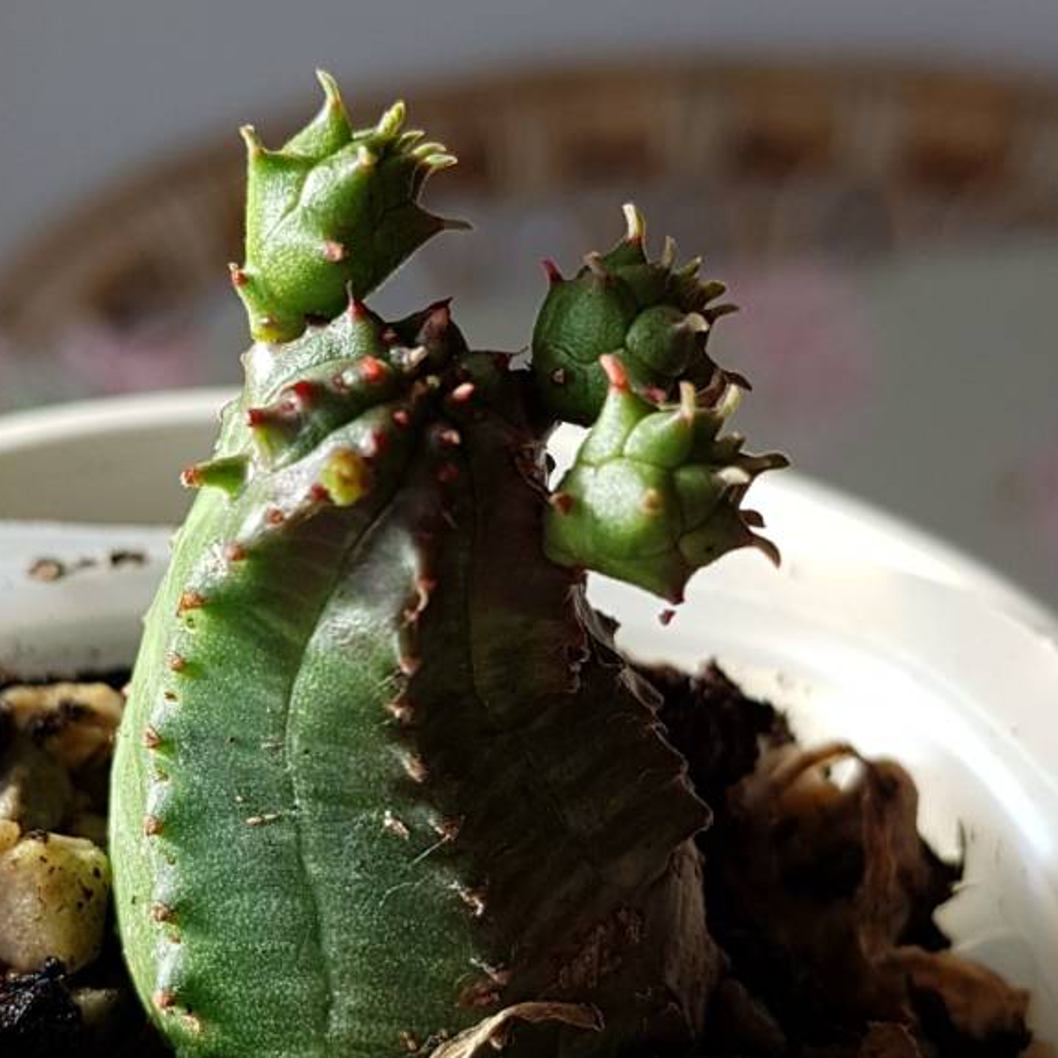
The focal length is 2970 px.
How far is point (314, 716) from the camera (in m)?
0.169
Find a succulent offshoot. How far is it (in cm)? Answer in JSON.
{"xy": [330, 214], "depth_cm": 16.7}
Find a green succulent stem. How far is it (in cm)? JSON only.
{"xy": [421, 675], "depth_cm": 16.6}
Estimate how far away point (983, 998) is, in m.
0.207
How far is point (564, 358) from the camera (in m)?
0.166
